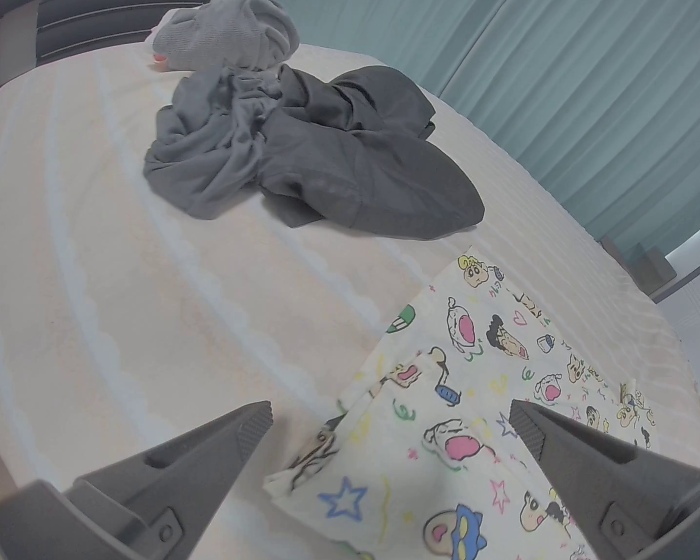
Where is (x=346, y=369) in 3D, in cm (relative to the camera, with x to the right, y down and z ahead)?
(-0.3, 6.0, 16.5)

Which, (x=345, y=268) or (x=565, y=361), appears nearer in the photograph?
(x=345, y=268)

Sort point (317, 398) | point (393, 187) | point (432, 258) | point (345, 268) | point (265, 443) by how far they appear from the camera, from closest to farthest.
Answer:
point (265, 443), point (317, 398), point (345, 268), point (393, 187), point (432, 258)

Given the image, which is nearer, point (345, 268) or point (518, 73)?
point (345, 268)

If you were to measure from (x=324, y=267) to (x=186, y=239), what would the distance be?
109 mm

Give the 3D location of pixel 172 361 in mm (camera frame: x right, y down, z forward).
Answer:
(-103, 46, 129)

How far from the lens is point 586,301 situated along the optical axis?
398 mm

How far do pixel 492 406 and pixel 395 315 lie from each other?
0.115 meters

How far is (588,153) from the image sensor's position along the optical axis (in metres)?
0.885

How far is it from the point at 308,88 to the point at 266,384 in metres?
0.270

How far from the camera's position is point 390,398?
5.92 inches

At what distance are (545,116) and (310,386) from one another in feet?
5.175

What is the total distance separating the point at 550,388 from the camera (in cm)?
21.4

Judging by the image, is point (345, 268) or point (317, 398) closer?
point (317, 398)

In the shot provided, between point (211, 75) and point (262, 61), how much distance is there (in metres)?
0.294

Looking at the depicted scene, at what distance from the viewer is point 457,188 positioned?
0.994 ft

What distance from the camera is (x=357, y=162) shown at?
0.218 meters

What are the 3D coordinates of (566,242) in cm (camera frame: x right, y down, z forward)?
(62.3, -11.3, 56.9)

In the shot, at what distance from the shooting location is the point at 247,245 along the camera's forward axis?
19.3 centimetres

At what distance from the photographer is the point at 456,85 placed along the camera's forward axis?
1.097 meters

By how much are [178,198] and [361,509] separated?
0.236 meters

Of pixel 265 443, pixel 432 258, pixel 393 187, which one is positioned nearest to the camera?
pixel 265 443

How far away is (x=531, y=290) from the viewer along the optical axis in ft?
1.025
